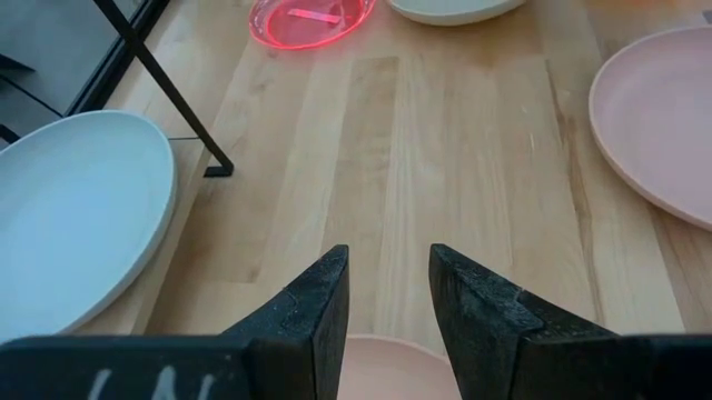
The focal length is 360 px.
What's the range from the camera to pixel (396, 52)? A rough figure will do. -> 37 cm
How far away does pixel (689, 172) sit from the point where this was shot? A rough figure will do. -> 25 cm
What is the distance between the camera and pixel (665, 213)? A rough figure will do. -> 24 cm
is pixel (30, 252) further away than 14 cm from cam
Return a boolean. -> true
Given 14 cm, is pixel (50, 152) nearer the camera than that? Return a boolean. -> false
